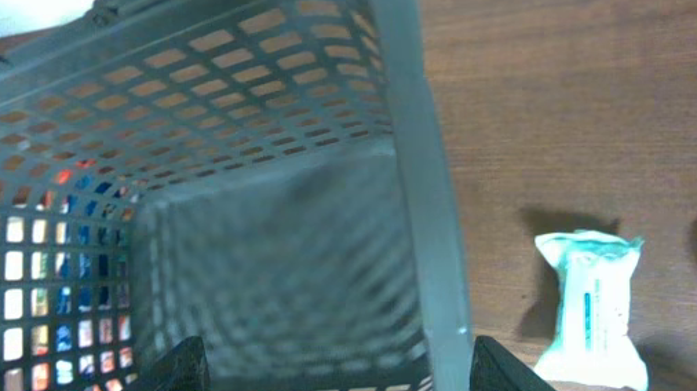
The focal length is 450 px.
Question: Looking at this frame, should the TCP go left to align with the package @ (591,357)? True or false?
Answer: false

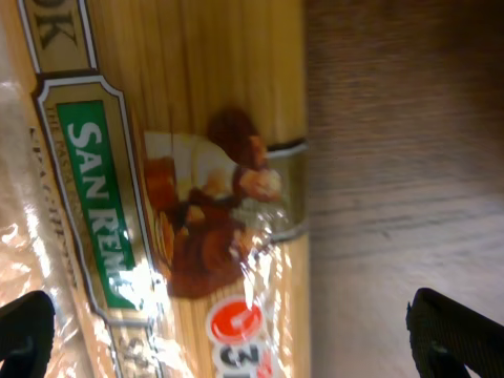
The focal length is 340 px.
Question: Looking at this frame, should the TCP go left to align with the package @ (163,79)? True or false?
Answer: true

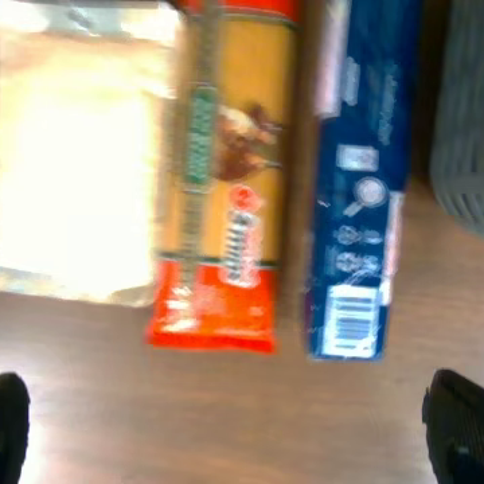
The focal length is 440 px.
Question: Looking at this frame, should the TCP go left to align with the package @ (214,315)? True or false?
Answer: true

